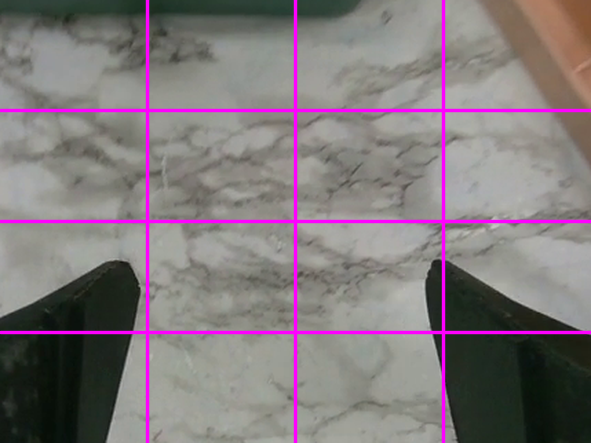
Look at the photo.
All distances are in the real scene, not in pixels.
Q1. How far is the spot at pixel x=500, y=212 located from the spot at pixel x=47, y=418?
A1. 25.6 cm

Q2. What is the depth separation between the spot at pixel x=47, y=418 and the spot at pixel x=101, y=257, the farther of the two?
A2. 23.2 cm

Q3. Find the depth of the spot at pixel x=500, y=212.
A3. 29.6 cm

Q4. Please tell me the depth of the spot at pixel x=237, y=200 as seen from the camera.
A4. 32.0 cm

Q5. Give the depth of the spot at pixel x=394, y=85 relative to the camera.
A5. 30.8 cm

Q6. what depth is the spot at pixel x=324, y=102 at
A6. 31.4 cm

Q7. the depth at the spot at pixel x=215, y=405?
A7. 31.6 cm

